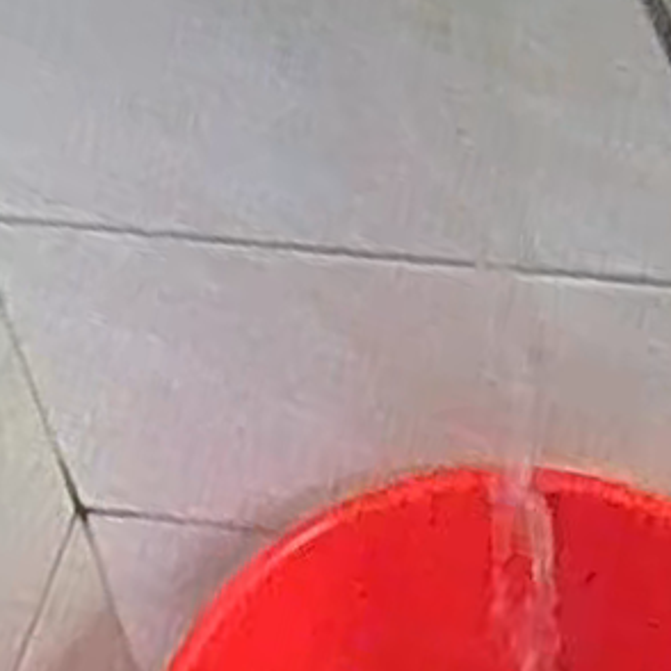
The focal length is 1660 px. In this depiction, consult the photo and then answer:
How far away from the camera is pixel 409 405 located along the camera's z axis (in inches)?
40.61

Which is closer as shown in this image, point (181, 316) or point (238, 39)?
point (238, 39)

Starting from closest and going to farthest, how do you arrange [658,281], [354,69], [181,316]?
[354,69], [658,281], [181,316]

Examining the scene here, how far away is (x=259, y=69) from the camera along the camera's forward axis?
0.832 m

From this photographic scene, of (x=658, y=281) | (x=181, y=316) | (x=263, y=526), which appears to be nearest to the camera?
(x=658, y=281)

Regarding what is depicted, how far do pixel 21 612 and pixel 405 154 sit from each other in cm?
53.0

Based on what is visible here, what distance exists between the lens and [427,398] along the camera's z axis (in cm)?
102.4

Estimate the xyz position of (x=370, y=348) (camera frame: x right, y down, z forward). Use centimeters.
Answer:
(2.1, 0.7, 99.7)

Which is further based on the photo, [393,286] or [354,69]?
[393,286]

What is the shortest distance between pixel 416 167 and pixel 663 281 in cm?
15.1

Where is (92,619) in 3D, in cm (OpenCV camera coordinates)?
(-17.9, 20.9, 124.0)

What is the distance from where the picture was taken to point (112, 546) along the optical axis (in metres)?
1.220

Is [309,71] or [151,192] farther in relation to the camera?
[151,192]

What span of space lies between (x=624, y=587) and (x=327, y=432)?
0.709 ft

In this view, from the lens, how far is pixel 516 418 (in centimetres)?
102.2

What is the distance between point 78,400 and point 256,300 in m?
0.194

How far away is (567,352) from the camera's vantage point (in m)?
0.964

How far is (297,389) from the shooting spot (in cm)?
104.4

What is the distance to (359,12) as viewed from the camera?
772 millimetres

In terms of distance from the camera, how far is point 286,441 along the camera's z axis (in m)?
1.092

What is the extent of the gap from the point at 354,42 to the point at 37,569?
0.563 metres

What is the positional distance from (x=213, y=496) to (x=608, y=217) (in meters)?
0.412

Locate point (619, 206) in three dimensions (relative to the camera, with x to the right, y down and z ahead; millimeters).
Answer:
(147, -67, 857)
